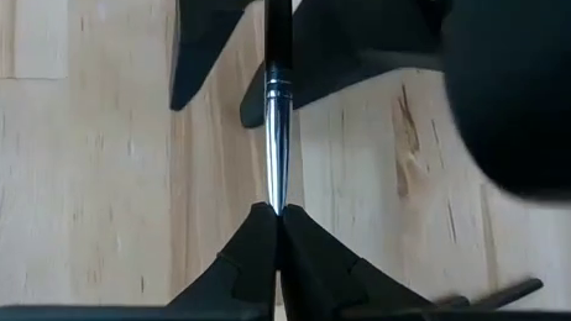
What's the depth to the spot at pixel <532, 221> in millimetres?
In camera coordinates, the spot at pixel <532, 221> has a depth of 203 millimetres.

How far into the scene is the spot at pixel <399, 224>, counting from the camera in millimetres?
The estimated depth of the spot at pixel <399, 224> from the camera is 177 millimetres.

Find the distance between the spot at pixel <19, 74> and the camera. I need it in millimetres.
In camera coordinates, the spot at pixel <19, 74> has a depth of 128 millimetres.

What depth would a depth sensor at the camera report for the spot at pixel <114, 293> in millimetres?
The camera is separated from the spot at pixel <114, 293> by 133 millimetres.

